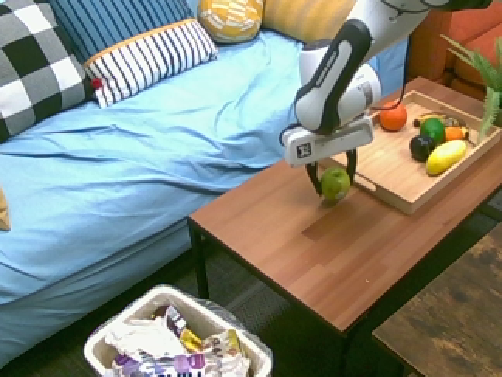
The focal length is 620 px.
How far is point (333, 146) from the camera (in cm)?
130.6
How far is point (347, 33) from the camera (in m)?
0.993
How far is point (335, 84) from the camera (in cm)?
104.9
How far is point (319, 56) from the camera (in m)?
1.175
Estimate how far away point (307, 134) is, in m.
1.270
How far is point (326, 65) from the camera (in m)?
1.046
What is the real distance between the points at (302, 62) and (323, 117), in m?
0.154
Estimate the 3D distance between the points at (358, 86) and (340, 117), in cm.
7.5
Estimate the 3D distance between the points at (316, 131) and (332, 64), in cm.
14.0
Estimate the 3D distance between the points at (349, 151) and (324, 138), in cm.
7.4
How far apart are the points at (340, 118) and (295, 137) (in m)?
0.182
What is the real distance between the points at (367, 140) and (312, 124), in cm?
25.1
